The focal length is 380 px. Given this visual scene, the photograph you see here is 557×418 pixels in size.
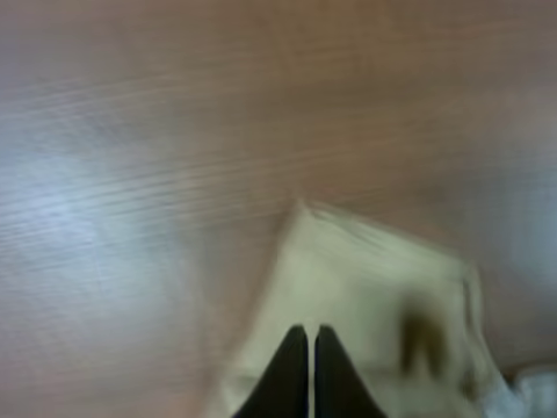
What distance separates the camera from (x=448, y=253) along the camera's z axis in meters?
0.147

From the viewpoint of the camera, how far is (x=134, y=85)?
156 mm

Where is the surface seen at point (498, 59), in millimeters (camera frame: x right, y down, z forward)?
(94, -64, 151)

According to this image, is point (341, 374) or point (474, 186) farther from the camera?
point (474, 186)

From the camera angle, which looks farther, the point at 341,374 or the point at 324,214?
the point at 324,214

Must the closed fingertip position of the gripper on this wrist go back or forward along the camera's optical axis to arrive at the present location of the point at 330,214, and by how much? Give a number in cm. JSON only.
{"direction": "forward", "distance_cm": 5.5}

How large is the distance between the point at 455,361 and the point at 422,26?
140mm

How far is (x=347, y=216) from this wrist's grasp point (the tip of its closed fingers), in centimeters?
6.6

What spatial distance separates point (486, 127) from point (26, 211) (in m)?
0.188

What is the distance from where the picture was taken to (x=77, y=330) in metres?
0.151

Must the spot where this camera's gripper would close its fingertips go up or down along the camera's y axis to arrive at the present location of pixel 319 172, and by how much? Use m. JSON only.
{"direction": "up", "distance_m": 0.049}

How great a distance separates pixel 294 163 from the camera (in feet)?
0.498

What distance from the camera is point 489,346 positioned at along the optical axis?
144mm

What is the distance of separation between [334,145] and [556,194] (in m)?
0.096

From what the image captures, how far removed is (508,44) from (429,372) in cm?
14.1

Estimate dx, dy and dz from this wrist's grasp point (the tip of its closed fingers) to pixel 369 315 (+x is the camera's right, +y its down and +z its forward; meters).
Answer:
(0.028, 0.008, 0.052)

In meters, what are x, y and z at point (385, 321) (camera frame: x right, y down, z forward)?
(0.043, 0.045, 0.147)

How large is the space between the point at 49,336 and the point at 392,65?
0.567 feet

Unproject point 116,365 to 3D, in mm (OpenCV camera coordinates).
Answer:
(-62, 60, 150)

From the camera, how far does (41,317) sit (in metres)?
0.152

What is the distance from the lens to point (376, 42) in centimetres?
15.3

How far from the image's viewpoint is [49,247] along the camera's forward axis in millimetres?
154

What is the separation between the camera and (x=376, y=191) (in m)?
0.150

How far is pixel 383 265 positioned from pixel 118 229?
0.345 ft

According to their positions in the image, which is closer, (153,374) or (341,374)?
(341,374)
